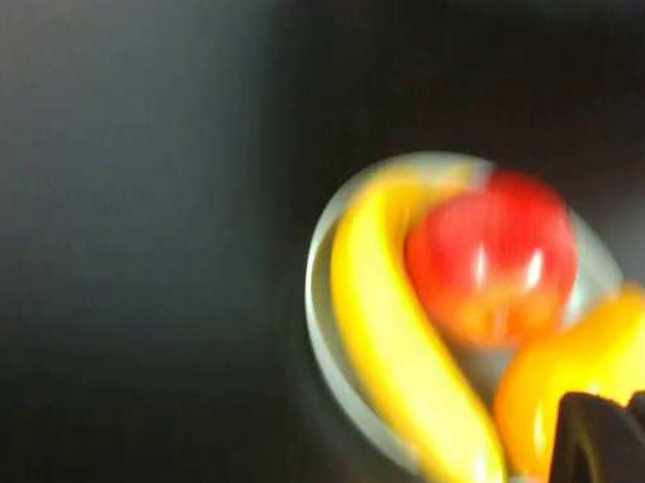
Input: Within the frame, could more equal-width items be lined up side by side to the right of the apple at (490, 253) than to its left?
Output: No
Input: Compared with panning left, does panning the camera right carry less or more chance of the apple blocking the middle of the view?
Output: More
Input: If y coordinates were measured upward from the bottom edge of the photo, which of the apple or the banana would have the larger y?
Output: The apple
